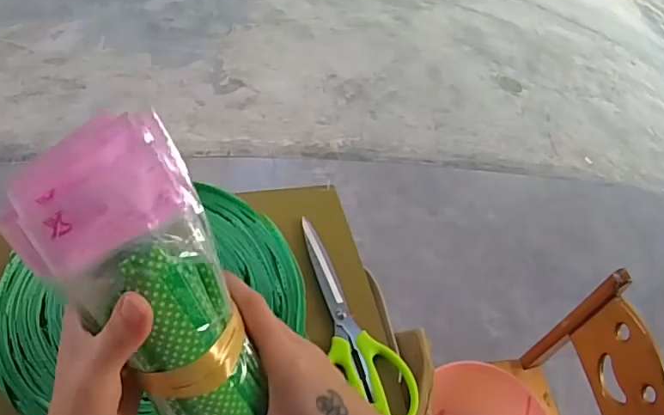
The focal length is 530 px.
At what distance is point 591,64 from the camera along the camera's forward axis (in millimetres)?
2355

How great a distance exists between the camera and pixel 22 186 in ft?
0.677

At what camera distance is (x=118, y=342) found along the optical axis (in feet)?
0.699

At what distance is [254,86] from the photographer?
160.5 cm

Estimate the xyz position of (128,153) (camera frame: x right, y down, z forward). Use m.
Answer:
(-0.086, -0.025, 0.216)

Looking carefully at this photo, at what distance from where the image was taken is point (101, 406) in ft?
0.740

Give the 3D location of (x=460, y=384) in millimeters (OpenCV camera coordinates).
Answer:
(187, 232, 688)

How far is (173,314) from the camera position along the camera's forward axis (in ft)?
0.748

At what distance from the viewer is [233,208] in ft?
1.683

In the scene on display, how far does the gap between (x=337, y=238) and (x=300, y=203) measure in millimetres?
58

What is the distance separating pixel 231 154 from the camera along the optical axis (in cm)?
135.3

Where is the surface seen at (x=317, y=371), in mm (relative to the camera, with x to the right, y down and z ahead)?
(-6, 87, 274)

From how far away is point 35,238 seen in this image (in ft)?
0.646
